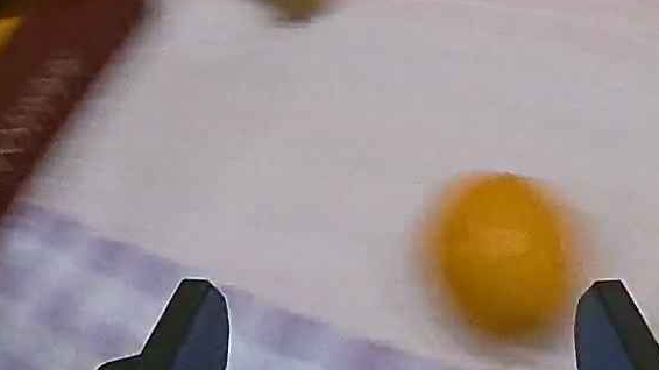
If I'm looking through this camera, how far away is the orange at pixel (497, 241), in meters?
The orange at pixel (497, 241) sits about 0.151 meters away.
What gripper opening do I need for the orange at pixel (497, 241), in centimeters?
3.2 centimeters wide.
